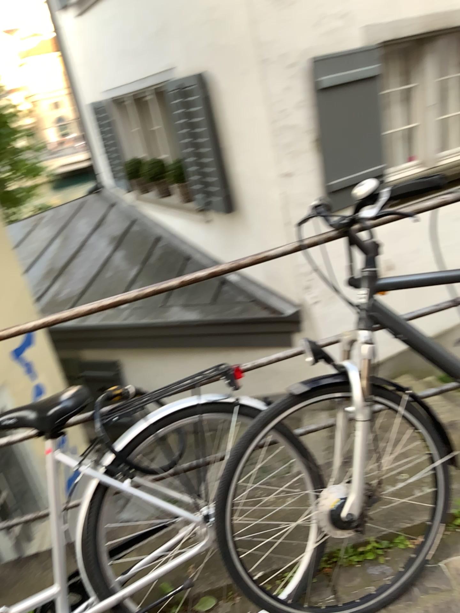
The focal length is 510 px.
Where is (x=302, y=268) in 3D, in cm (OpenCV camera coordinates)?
(60, -31, 433)

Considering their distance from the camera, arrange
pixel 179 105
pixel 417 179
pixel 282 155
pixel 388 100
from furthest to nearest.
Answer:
pixel 179 105 → pixel 388 100 → pixel 282 155 → pixel 417 179

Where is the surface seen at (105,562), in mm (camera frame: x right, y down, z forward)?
(-341, 703, 1397)

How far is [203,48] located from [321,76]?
1.10 metres

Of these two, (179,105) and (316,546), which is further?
(179,105)

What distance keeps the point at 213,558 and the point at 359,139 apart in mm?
3553

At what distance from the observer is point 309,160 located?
4.12 meters

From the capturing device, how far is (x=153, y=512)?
1425 millimetres

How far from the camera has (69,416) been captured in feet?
4.92

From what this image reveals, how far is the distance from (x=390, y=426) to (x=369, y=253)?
72cm

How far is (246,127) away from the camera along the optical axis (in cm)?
422

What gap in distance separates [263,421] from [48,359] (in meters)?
2.84

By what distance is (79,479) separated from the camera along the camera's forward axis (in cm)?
139

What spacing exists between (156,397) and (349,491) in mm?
581

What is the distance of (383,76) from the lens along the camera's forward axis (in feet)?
14.1

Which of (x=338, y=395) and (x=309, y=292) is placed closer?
(x=338, y=395)

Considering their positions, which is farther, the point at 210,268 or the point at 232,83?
the point at 232,83

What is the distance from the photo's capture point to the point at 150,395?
143 cm

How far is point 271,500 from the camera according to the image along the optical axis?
1585 millimetres

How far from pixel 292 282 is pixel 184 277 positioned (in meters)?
3.22

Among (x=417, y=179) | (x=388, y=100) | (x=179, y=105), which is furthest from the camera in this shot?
(x=179, y=105)

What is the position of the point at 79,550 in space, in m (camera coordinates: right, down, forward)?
(-0.41, 0.67, 1.40)

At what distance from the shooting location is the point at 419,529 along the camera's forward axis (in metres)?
1.64
